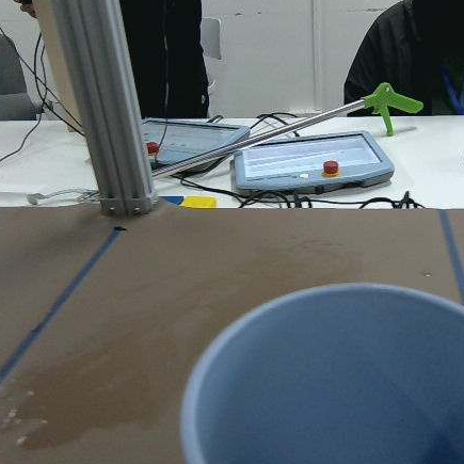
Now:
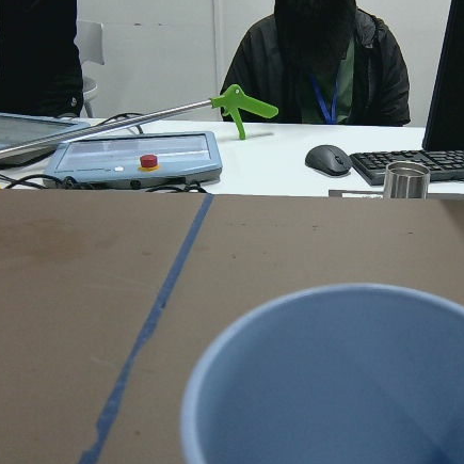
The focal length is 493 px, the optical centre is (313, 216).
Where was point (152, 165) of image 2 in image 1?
[334, 171]
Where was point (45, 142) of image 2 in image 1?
[225, 150]
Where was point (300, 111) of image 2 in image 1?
[430, 101]
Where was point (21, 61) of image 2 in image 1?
[158, 63]
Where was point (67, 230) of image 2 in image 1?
[340, 251]
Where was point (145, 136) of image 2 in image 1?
[309, 138]
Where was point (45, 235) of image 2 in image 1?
[323, 256]
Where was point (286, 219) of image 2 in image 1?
out of view
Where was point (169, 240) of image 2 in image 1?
[437, 260]
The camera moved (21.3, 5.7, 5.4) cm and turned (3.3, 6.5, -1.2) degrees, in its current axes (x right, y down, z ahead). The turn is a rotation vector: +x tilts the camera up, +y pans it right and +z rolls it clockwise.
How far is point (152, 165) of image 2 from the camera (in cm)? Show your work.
In image 1: (334, 171)
Lens distortion: small
Corrected for the turn = (334, 171) rotated by (-3.3, -6.5, 1.2) degrees = (279, 199)
Shift in x = 279 - 152 = 127 px
Pixels from centre = 279 - 313 = -34 px
Depth = (focal length * move right - pixels from centre * move ahead) / shift = (493 * 21.3 - (-34) * 5.4) / 127 = (10500.9 - (-183.6)) / 127 = 10684.5 / 127 = 84.1 cm
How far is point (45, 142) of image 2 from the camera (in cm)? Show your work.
In image 1: (225, 150)
Lens distortion: small
Corrected for the turn = (225, 150) rotated by (-3.3, -6.5, 1.2) degrees = (168, 175)
Shift in x = 168 - 45 = 123 px
Pixels from centre = 168 - 313 = -145 px
Depth = (focal length * move right - pixels from centre * move ahead) / shift = (493 * 21.3 - (-145) * 5.4) / 123 = (10500.9 - (-783)) / 123 = 11283.9 / 123 = 91.7 cm
